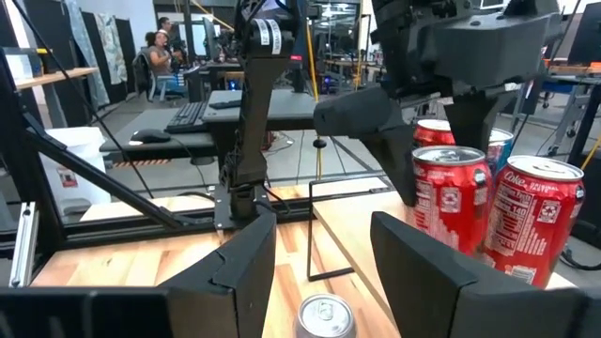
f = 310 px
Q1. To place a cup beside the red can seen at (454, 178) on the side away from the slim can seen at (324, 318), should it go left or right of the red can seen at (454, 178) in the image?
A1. Right

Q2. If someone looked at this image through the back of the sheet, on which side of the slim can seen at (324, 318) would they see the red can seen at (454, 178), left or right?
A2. Left

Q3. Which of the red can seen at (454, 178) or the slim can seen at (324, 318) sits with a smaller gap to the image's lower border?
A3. The slim can

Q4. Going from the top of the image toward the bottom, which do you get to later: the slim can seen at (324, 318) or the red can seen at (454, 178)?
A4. The slim can

